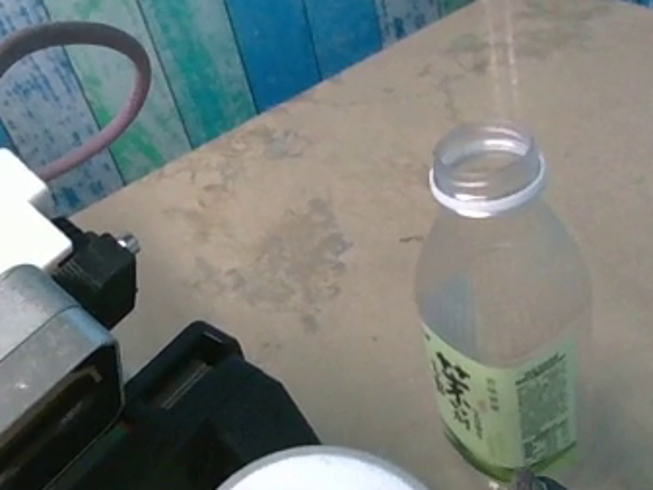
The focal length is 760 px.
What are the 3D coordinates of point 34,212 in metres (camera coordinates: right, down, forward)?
(-0.057, -0.006, 0.142)

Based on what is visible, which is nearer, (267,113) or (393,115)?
(393,115)

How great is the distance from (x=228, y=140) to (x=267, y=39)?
0.13 m

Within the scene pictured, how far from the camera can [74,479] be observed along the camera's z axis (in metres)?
0.17

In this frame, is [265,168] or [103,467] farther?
[265,168]

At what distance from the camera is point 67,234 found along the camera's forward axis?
0.14m

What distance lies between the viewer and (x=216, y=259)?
1.940ft

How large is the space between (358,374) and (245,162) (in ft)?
0.91

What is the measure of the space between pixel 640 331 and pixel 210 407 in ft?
1.14

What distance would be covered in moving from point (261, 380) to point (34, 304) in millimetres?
73

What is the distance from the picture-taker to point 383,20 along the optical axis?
0.85 meters

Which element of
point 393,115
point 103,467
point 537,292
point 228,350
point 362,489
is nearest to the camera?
point 362,489

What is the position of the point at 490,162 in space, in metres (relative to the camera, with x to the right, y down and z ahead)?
(0.058, -0.030, 0.286)

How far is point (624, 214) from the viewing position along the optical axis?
1.751 feet

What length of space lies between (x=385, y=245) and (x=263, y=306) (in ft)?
0.33

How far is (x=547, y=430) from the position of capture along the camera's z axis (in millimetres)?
344

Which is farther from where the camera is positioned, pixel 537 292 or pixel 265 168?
pixel 265 168

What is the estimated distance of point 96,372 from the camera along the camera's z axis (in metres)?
0.13

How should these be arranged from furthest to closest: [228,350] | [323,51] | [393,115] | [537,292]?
1. [323,51]
2. [393,115]
3. [537,292]
4. [228,350]

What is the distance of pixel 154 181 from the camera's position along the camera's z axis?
2.282 feet

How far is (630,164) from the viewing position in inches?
22.43

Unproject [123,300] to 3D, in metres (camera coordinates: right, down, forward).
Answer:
(-0.039, 0.011, 0.144)

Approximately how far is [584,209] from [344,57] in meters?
0.38
